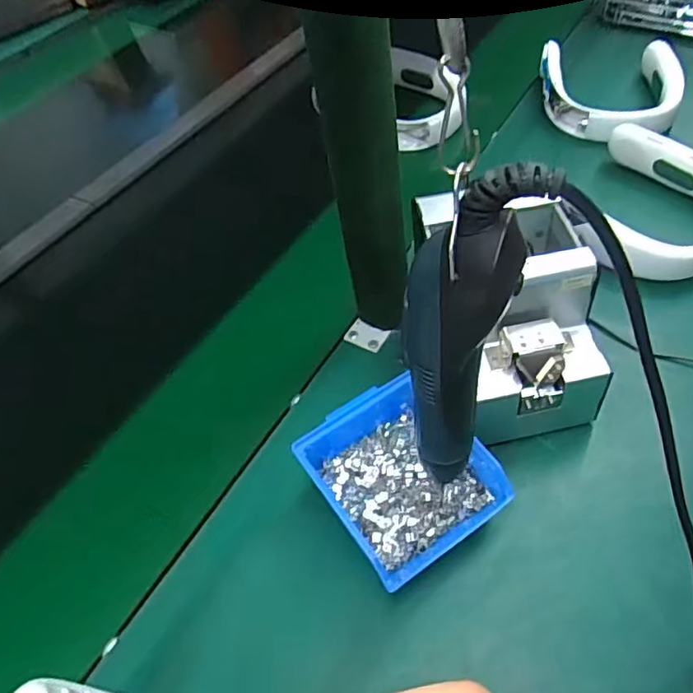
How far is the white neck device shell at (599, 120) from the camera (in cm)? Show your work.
Edges: (541, 90), (685, 90)
Actual size ≈ 20.6 cm
Apparent size = 685 - 541 = 144 px
Focal length ≈ 580 px
Distance from the camera = focal length × actual size / apparent size = 580 × 20.6 / 144 = 83.0 cm
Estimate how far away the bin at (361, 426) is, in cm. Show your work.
Edges: (348, 402), (458, 544)
Actual size ≈ 14.7 cm
Apparent size = √((458 - 348)² + (544 - 402)²) = 180 px
Distance from the camera = focal length × actual size / apparent size = 580 × 14.7 / 180 = 47.4 cm
